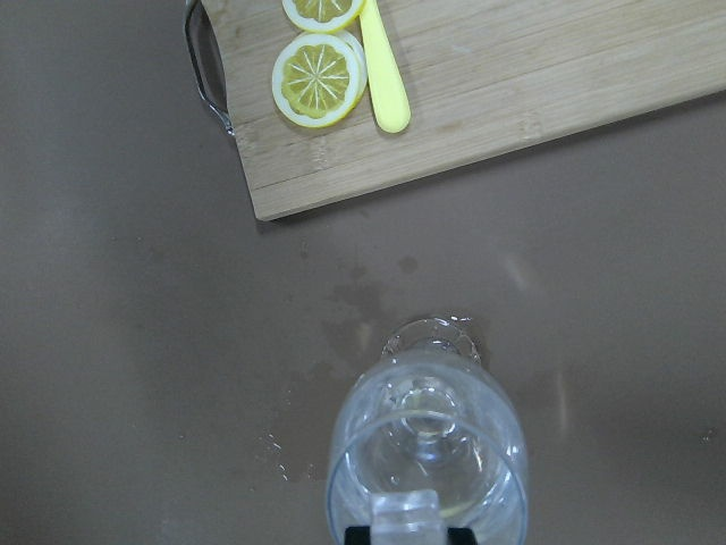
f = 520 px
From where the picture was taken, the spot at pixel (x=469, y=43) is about 331 millimetres away.
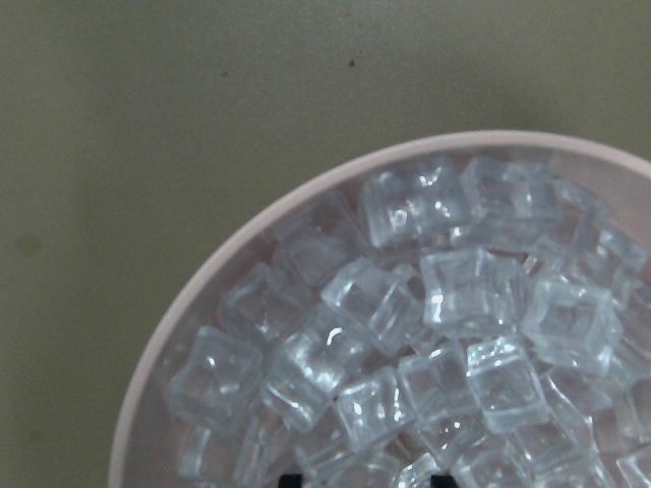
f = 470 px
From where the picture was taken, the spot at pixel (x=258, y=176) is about 209 millimetres away.
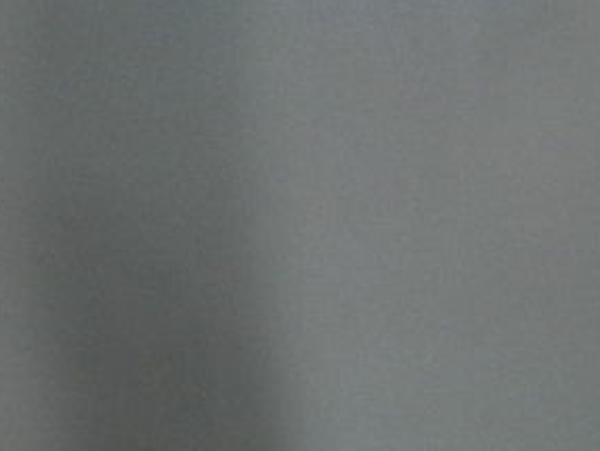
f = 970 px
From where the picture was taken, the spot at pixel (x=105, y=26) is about 425 millimetres away.
